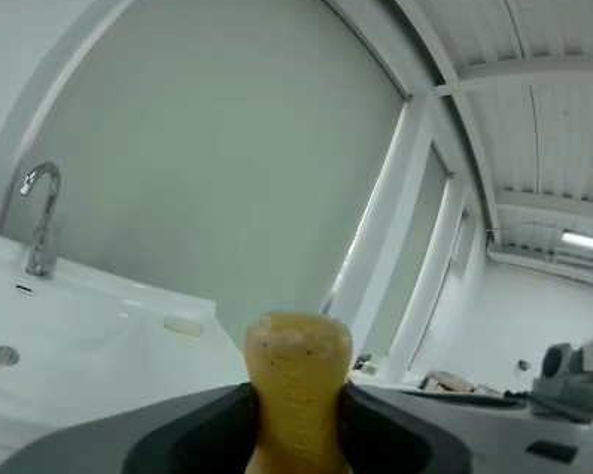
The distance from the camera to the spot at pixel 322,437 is 7.2 cm.
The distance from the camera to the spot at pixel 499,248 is 321.3 cm.
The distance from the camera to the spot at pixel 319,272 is 128.8 cm.
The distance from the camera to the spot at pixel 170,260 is 79.2 cm.
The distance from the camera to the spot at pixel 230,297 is 96.9 cm.
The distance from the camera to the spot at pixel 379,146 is 145.7 cm.
